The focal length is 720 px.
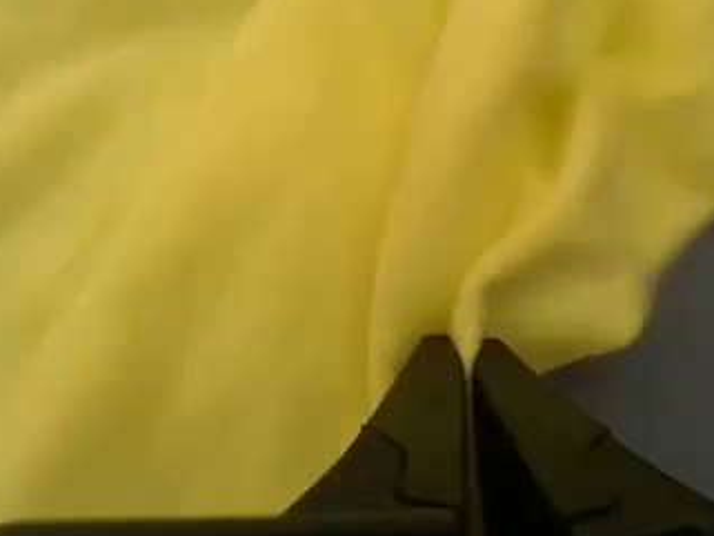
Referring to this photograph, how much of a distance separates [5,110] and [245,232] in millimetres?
51

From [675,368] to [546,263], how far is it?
31 millimetres

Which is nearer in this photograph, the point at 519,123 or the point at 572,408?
the point at 572,408

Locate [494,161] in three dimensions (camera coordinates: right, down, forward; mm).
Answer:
(24, -18, 122)

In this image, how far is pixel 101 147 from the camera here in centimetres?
13.4

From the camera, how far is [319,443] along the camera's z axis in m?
0.119

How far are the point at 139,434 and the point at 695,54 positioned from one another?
0.384ft

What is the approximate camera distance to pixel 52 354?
0.122 m

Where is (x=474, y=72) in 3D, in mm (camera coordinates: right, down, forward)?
(20, -34, 122)

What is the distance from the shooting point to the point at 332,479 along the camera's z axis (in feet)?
0.218

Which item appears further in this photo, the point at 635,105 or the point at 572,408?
the point at 635,105

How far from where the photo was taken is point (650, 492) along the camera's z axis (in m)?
0.062

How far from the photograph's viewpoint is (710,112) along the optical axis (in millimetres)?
125

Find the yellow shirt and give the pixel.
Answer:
(468,319)

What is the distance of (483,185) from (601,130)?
2.4 cm

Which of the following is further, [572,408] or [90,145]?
[90,145]

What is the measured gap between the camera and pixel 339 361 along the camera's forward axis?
122 mm

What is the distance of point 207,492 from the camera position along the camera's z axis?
118 mm
